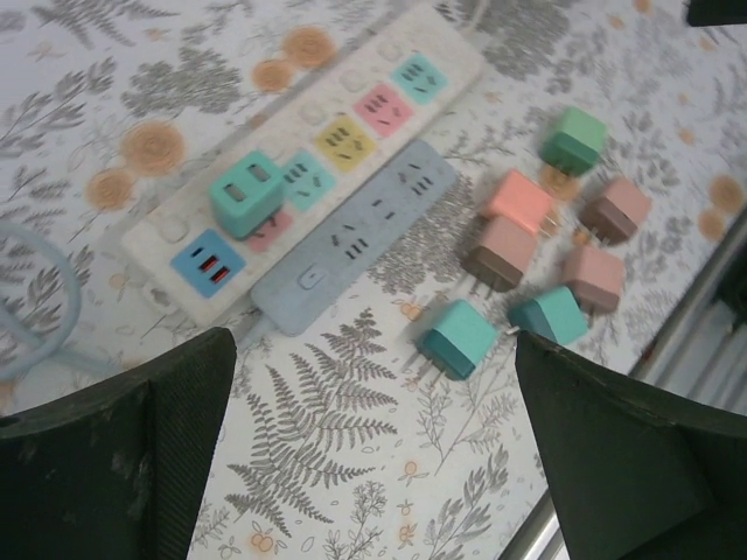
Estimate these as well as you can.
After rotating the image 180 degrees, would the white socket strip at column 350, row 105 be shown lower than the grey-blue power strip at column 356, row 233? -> yes
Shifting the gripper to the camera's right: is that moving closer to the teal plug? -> no
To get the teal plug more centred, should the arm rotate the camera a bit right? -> no
